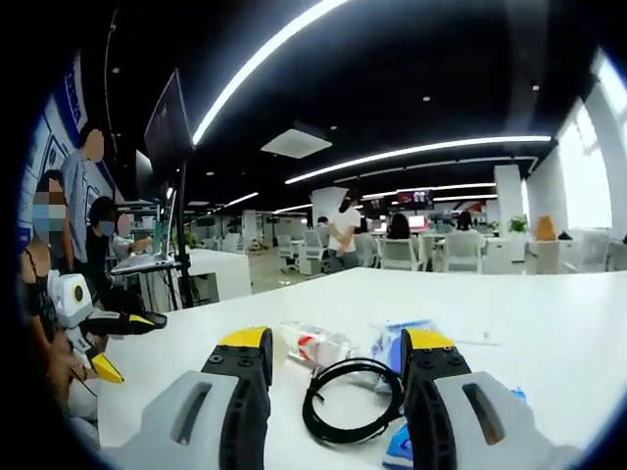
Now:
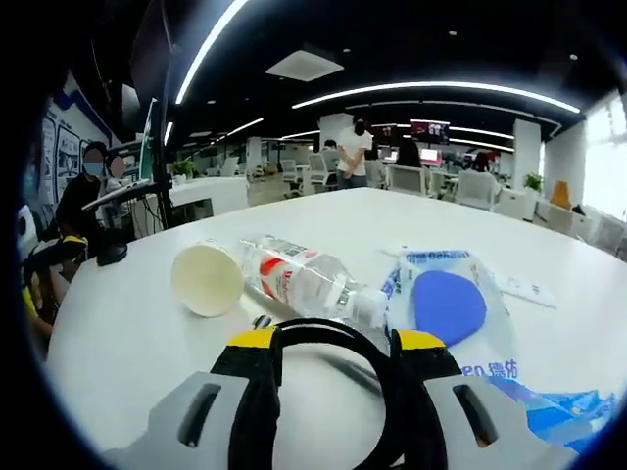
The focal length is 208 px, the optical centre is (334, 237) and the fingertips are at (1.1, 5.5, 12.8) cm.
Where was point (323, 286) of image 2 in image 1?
[337, 350]
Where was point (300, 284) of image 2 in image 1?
[324, 350]
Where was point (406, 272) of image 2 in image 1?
[386, 338]
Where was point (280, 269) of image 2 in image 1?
[312, 342]
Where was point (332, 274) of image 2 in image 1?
[341, 343]
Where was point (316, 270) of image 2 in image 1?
[333, 342]
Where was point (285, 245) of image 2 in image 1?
[310, 327]
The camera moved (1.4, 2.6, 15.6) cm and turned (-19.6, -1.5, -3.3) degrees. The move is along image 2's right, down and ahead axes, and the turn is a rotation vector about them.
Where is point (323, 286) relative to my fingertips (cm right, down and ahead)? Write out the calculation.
In image 1: (337, 350)
Lens distortion: too large to triangulate
Depth ≈ 16.7 cm
Right of the camera = (x - centre x) × depth / focal length = (323 - 334) × 16.7 / 208 = -0.9 cm
Down from the camera = (y - centre y) × depth / focal length = (286 - 237) × 16.7 / 208 = 3.9 cm
Offset = (right, down, depth) - fingertips = (-0.9, 3.9, 16.7) - (1.1, 5.5, 12.8) = (-2.0, -1.6, 3.9) cm
Between the fingers? no
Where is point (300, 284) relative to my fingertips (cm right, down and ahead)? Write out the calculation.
In image 1: (324, 350)
Lens distortion: large, but it has little effect on this depth
Without the rotation = (324, 350) rotated by (19.6, 1.5, 3.3) degrees = (326, 269)
Shift in x = 326 - 300 = 26 px
Pixels from centre = 326 - 334 = -8 px
Depth = (focal length × move right - pixels from centre × move ahead) / shift = (208 × 1.4 - (-8) × 15.6) / 26 = (291.2 - (-124.8)) / 26 = 416 / 26 = 16.0 cm
Right of the camera = (x - centre x) × depth / focal length = (300 - 334) × 16.0 / 208 = -2.6 cm
Down from the camera = (y - centre y) × depth / focal length = (284 - 237) × 16.0 / 208 = 3.6 cm
Offset = (right, down, depth) - fingertips = (-2.6, 3.6, 16.0) - (1.1, 5.5, 12.8) = (-3.7, -1.9, 3.2) cm
Between the fingers? no
